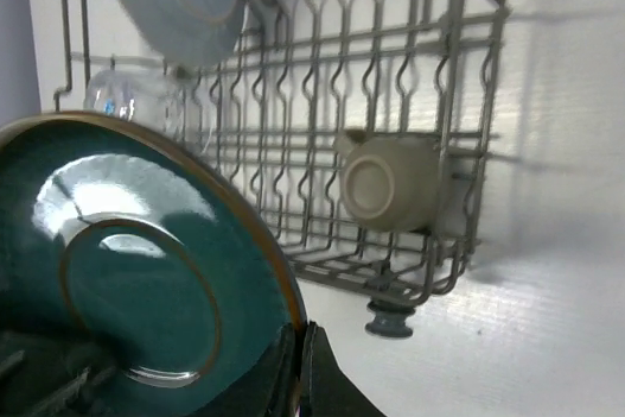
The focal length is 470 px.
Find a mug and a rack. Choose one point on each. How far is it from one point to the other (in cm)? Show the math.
Mug: pixel (393, 190), depth ≈ 28.7 cm
Rack: pixel (397, 65), depth ≈ 33.7 cm
Difference across the image ≈ 10.1 cm
Depth difference = 33.7 − 28.7 = 5.0 cm
Distance = √(difference across the image² + depth difference²) = √(10.1² + 5.0²) = 11.3 cm
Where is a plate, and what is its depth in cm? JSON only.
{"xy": [97, 226], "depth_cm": 17.7}
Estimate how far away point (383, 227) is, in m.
0.308
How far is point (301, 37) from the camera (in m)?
0.385
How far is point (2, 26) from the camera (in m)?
0.696
